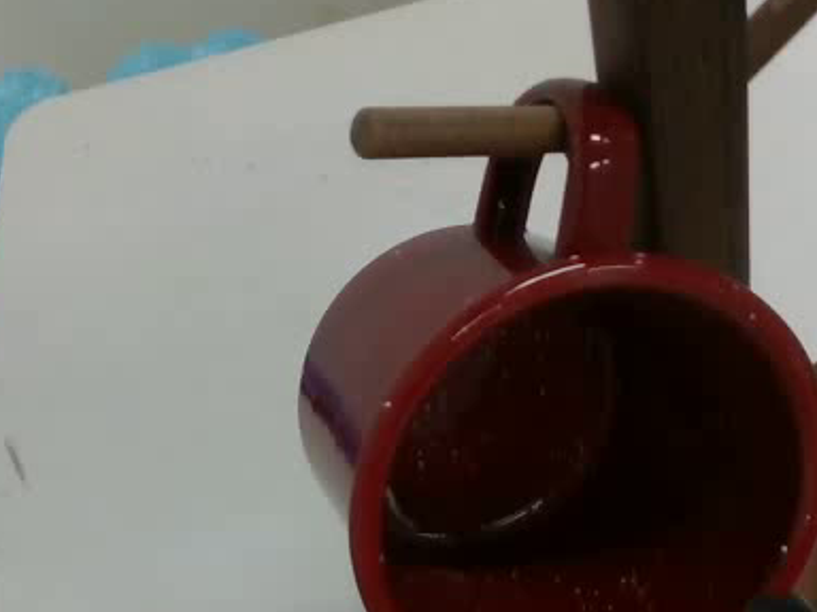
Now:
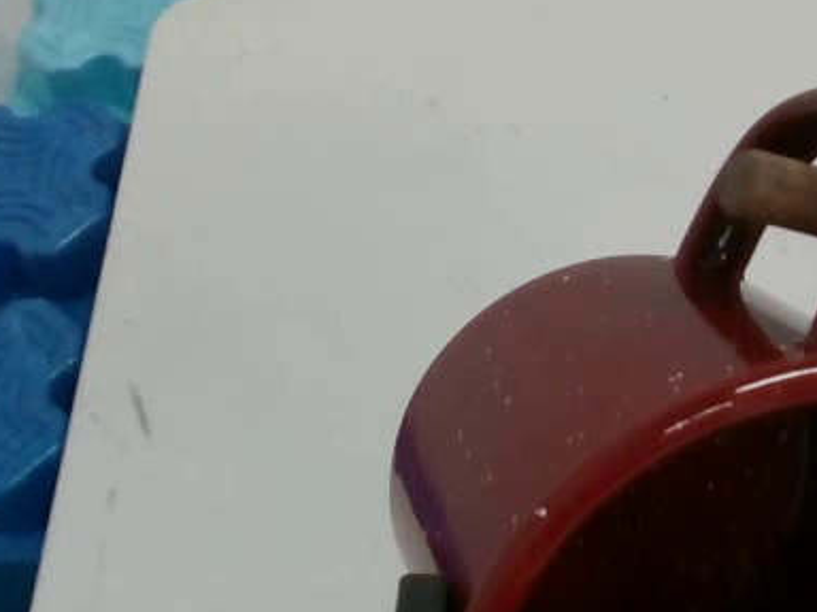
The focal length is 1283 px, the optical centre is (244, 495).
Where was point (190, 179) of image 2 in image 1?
[47, 258]
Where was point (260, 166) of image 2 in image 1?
[108, 239]
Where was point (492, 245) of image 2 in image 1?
[312, 279]
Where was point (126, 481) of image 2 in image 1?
[7, 522]
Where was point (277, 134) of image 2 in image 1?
[121, 211]
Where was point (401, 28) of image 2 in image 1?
[221, 109]
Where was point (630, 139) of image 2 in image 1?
[422, 176]
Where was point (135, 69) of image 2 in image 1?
out of view
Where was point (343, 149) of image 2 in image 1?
[179, 216]
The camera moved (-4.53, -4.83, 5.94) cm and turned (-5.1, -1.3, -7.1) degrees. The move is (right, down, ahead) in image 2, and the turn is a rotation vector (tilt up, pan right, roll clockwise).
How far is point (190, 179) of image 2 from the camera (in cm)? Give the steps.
Match in image 1: (47, 258)
Lens distortion: small
With the camera's turn undone = (47, 258) rotated by (5.1, 1.3, 7.1) degrees = (111, 117)
Shift in x = 111 - 190 = -79 px
Pixels from centre = 111 - 244 = -133 px
Depth = (focal length × move right - pixels from centre × move ahead) / shift = (1283 × (-4.53) - (-133) × 5.94) / (-79) = (-5811.99 - (-790.02)) / (-79) = -5021.97 / (-79) = 63.6 cm
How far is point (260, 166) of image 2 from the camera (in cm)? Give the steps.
Match in image 1: (108, 239)
Lens distortion: small
With the camera's turn undone = (108, 239) rotated by (5.1, 1.3, 7.1) degrees = (175, 105)
Shift in x = 175 - 260 = -85 px
Pixels from centre = 175 - 244 = -69 px
Depth = (focal length × move right - pixels from centre × move ahead) / shift = (1283 × (-4.53) - (-69) × 5.94) / (-85) = (-5811.99 - (-409.86)) / (-85) = -5402.13 / (-85) = 63.6 cm
